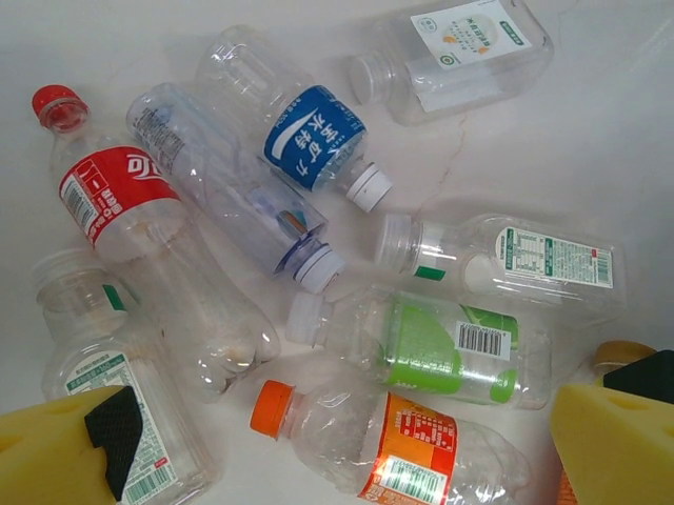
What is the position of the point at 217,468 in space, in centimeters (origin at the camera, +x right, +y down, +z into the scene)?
(-7.4, 13.4, 25.3)

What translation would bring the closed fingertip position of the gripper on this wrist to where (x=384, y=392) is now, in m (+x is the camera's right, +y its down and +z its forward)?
(0.027, 0.049, 0.153)

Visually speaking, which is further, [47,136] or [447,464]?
[47,136]

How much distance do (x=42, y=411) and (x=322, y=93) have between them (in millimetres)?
257

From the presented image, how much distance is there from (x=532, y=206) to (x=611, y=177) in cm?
8.8

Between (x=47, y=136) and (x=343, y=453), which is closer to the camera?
(x=343, y=453)

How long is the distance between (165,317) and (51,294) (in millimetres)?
66

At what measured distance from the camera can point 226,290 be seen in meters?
0.259

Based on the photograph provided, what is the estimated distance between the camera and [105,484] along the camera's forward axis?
82mm

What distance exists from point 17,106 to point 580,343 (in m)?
0.472

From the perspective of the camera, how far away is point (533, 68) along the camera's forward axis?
13.87 inches

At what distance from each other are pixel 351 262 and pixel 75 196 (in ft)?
0.605

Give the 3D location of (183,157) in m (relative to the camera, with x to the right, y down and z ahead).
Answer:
(-0.106, -0.065, 0.283)

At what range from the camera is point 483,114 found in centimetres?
37.3

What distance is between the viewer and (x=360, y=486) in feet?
0.716

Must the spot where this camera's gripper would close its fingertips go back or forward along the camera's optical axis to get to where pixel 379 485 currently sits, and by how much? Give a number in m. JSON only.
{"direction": "forward", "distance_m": 0.121}

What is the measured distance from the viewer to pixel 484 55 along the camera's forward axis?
12.97 inches

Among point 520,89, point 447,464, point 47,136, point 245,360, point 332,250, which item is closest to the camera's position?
point 447,464

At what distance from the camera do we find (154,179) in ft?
0.853

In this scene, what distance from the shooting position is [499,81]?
34.5 centimetres

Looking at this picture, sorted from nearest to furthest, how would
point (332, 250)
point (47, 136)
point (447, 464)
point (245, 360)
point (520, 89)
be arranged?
point (447, 464)
point (245, 360)
point (332, 250)
point (47, 136)
point (520, 89)

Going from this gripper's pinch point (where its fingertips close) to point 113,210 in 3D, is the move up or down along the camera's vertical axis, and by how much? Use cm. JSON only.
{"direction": "up", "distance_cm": 5.9}

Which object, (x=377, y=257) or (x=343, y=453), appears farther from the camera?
(x=377, y=257)

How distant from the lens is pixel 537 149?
36.7 centimetres

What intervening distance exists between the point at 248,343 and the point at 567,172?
30.7 cm

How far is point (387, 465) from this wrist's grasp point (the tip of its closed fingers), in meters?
0.146

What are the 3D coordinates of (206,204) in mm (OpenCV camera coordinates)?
(-88, -32, 280)
